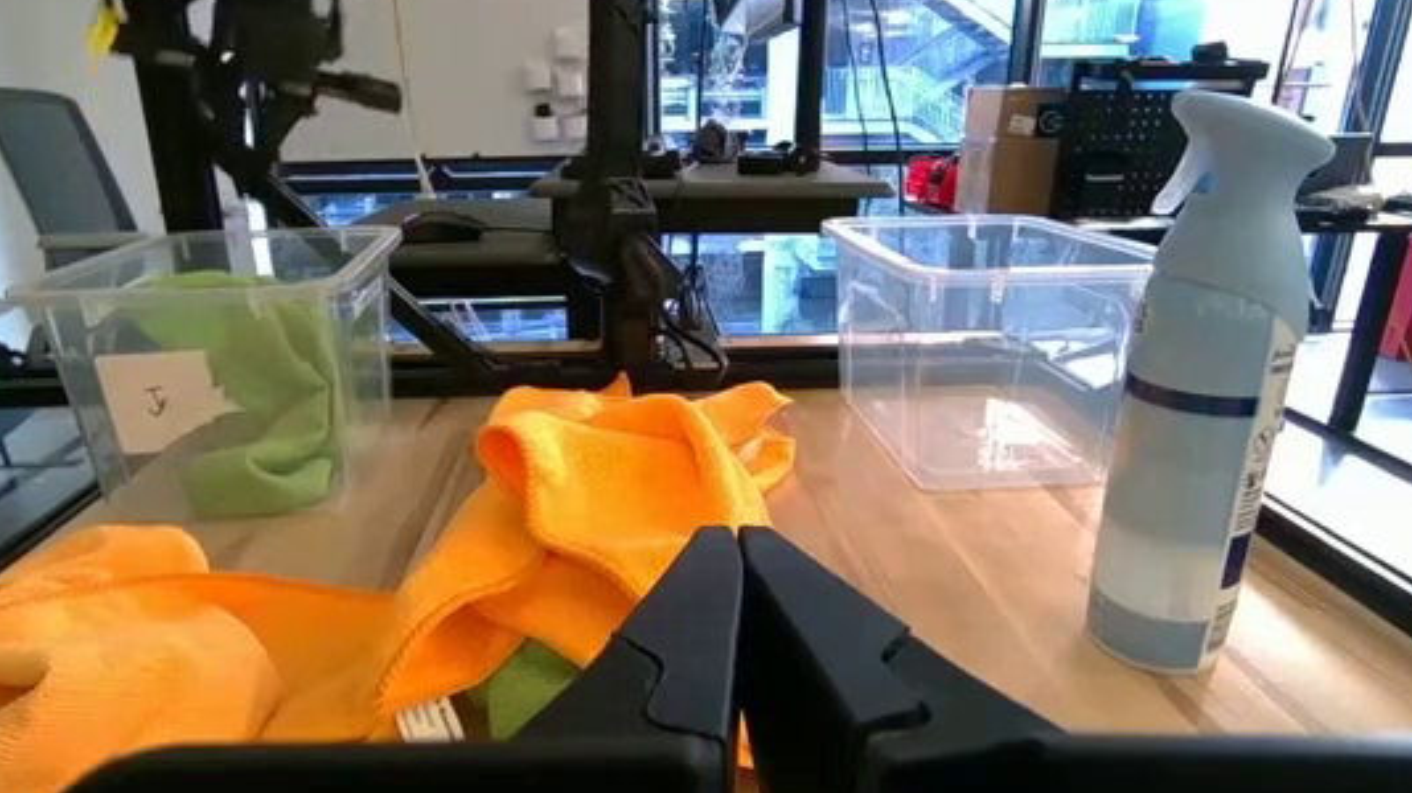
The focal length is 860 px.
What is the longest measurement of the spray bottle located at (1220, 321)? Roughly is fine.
9 in
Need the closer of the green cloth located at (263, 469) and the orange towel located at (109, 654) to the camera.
the orange towel
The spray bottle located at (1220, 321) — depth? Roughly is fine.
13 in
